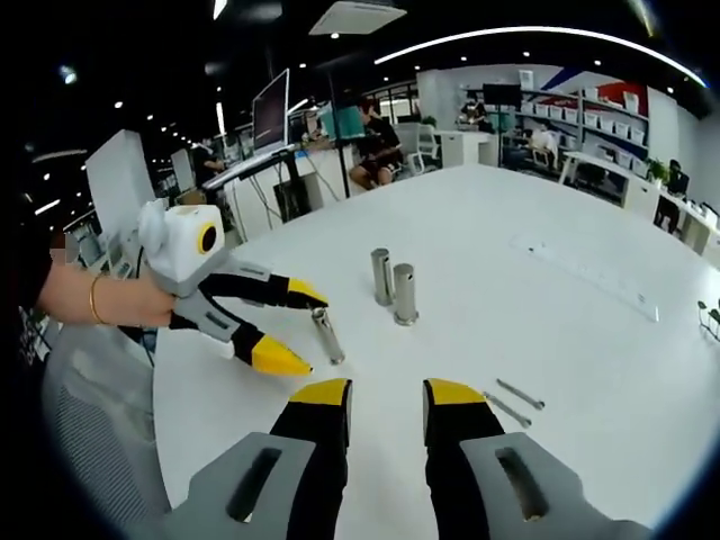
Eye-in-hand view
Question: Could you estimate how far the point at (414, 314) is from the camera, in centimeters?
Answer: 25.0cm

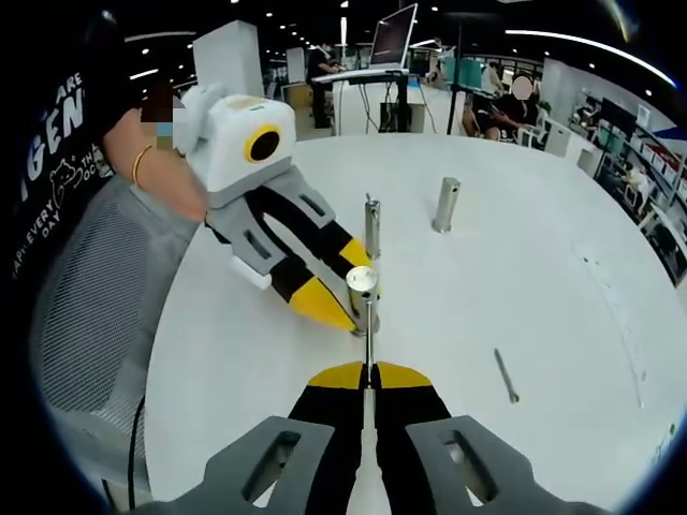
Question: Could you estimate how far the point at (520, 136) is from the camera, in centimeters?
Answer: 151.9cm

